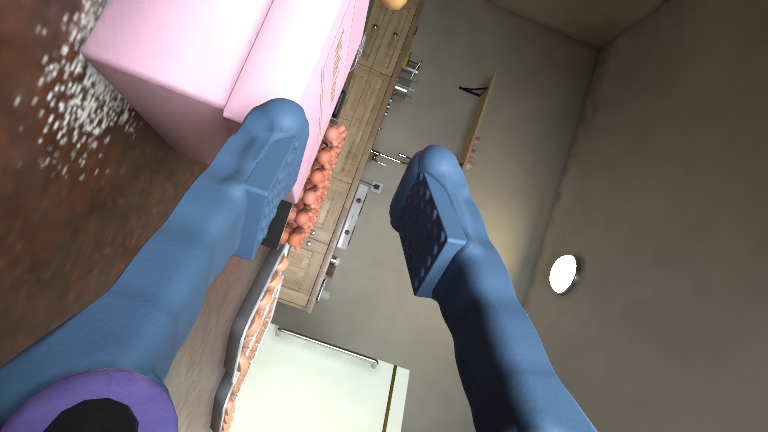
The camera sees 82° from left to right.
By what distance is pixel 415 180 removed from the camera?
0.128 metres

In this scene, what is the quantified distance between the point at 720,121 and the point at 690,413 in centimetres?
142.5

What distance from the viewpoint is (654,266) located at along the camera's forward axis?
7.564 ft

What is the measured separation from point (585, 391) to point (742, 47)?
78.53 inches

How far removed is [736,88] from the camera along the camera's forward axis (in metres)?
2.200

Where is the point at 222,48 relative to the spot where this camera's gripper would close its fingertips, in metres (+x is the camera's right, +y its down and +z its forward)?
(-0.041, -0.038, 0.004)

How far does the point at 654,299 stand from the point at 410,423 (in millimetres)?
1975

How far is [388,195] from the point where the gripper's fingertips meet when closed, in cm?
334.0

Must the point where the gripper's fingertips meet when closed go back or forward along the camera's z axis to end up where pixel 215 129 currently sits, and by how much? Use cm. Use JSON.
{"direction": "forward", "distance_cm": 2.7}

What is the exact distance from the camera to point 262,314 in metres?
0.768

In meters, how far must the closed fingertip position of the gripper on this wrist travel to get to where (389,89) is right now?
2.879

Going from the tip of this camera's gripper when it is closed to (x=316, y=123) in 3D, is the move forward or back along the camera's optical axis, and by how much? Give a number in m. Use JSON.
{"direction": "forward", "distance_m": 0.061}

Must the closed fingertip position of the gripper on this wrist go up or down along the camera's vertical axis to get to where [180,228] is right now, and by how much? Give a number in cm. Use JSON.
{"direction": "down", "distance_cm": 1.7}

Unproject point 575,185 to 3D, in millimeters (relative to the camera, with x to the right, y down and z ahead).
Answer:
(1492, -238, 3427)

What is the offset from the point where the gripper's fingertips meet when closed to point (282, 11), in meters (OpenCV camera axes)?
(-0.023, -0.050, 0.006)

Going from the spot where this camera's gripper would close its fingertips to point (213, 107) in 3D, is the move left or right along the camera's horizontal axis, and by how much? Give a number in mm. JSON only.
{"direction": "left", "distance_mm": 44}

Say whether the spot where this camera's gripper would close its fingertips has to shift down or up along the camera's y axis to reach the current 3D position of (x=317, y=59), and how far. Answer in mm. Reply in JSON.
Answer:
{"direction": "up", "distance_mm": 35}

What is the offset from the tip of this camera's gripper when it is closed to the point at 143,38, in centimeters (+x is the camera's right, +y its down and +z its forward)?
(-6.4, -3.9, 0.1)

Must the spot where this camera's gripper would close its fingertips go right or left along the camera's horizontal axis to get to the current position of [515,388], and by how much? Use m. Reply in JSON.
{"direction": "right", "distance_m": 0.034}

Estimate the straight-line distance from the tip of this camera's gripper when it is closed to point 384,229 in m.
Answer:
3.309
